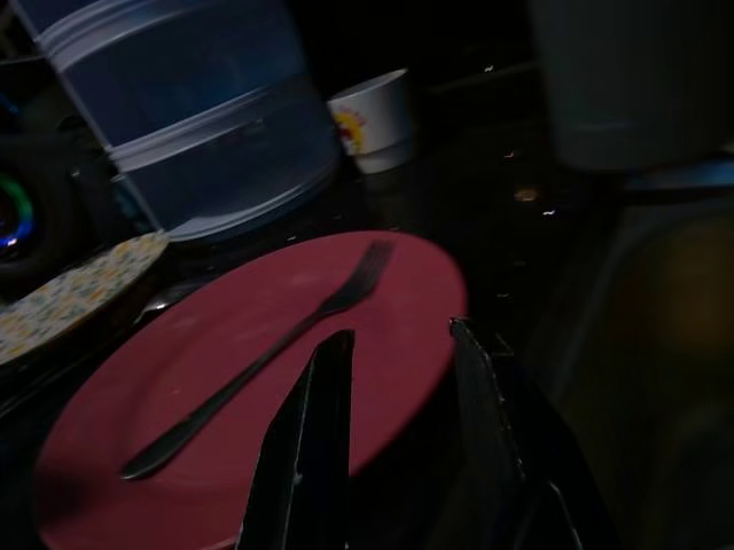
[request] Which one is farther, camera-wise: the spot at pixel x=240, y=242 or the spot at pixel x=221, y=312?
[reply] The spot at pixel x=240, y=242
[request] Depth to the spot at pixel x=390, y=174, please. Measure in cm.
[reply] ~44.9 cm
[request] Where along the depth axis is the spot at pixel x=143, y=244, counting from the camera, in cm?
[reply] ~41.7 cm
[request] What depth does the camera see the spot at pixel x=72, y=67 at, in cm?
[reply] ~39.8 cm
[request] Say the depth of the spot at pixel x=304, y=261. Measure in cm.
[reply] ~30.9 cm
